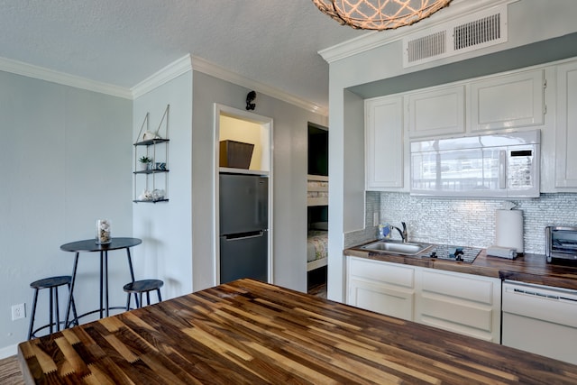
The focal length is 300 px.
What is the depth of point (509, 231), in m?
2.223
